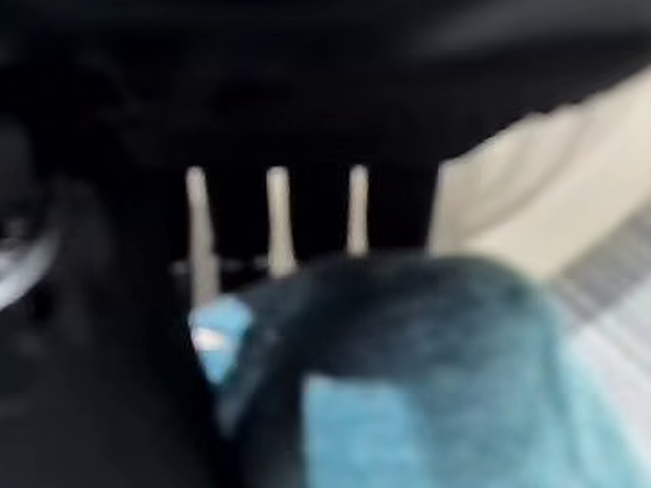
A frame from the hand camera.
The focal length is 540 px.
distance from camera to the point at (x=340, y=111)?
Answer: About 2.6 inches
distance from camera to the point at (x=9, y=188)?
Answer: About 2.5 inches
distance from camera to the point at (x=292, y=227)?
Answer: About 5.0 inches
